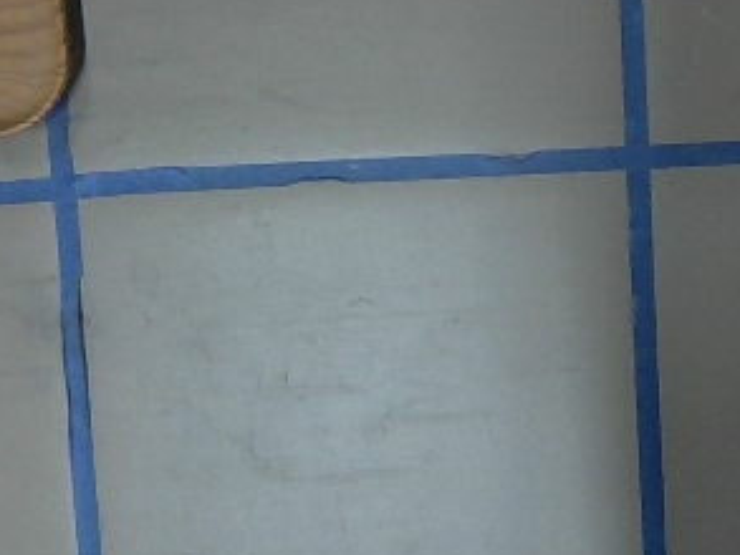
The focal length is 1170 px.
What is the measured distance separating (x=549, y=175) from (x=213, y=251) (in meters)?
0.145

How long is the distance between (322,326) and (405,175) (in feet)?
0.242

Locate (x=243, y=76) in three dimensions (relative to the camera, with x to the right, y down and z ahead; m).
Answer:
(-0.053, -0.084, 0.493)

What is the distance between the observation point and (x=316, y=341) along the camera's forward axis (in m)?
0.506

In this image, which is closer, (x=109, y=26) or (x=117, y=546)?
(x=109, y=26)

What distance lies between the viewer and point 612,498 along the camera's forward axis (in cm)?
49.8

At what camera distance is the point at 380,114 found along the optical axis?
1.597 feet

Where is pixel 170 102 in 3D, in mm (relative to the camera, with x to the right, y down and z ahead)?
(-83, -74, 499)

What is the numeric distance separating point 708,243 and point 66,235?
0.271m

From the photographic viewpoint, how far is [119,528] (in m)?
0.532

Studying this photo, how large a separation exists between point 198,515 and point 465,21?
0.241 metres

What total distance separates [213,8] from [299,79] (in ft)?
0.151

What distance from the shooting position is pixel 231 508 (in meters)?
0.523

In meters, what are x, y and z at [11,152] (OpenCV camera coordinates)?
(-0.150, -0.054, 0.512)

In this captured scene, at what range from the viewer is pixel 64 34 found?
1.608 feet

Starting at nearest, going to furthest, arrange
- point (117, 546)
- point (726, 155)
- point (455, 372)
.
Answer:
point (726, 155) → point (455, 372) → point (117, 546)

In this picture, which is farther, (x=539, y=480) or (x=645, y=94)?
(x=539, y=480)

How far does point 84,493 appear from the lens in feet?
1.745

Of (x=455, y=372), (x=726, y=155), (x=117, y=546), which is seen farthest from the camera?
(x=117, y=546)

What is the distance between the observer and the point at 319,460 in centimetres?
51.4

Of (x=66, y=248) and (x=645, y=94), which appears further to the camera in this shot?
(x=66, y=248)

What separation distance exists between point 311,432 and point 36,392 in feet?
0.392

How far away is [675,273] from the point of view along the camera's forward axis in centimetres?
47.9
